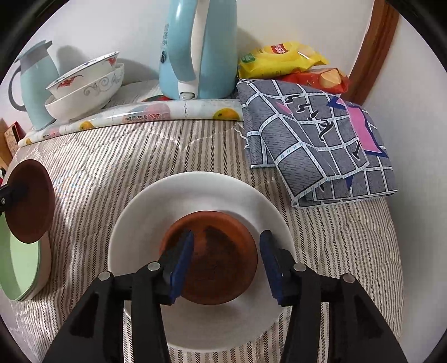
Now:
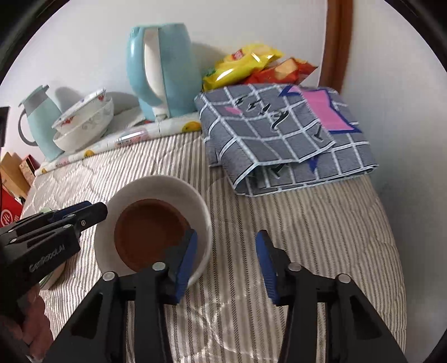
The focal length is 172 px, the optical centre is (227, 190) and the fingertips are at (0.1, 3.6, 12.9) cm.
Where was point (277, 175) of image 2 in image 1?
[322, 189]
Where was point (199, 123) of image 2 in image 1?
[237, 113]
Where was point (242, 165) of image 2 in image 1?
[310, 177]
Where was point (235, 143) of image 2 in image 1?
[301, 149]
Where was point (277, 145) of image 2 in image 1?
[327, 157]
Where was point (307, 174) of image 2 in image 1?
[343, 191]
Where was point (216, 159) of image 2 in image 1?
[261, 159]
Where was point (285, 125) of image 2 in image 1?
[330, 137]
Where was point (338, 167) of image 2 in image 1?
[368, 188]
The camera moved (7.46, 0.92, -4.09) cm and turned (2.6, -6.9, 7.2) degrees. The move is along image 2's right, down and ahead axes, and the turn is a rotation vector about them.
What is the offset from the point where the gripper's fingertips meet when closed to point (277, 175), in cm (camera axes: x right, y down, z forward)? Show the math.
In image 1: (322, 189)
Lens distortion: too large to triangulate
Estimated depth ≈ 21.7 cm
Right of the camera ≈ 6.6 cm
Down from the camera ≈ -1.9 cm
Offset = (right, down, depth) - fingertips = (6.6, -1.9, 21.7) - (0.1, 3.6, 12.9) = (6.5, -5.5, 8.8) cm
Is that point where the fingertips would close? no
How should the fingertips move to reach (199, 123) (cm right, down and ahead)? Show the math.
In image 1: (237, 113)
Lens distortion: small
Corrected for the turn = (237, 113) rotated by (-2.6, 6.9, -7.2) degrees = (248, 119)
Disparity in x = 248 - 199 = 49 px
Pixels from centre = 248 - 227 = 21 px
Depth = (focal length × move right - pixels from centre × move ahead) / disparity = (172 × 7.46 - 21 × (-4.09)) / 49 = (1283.12 - (-85.89)) / 49 = 1369.01 / 49 = 27.9 cm
Right of the camera ≈ -4.8 cm
Down from the camera ≈ -11.5 cm
Offset = (right, down, depth) - fingertips = (-4.8, -11.5, 27.9) - (0.1, 3.6, 12.9) = (-4.9, -15.1, 15.0) cm
Is that point where the fingertips would close? no
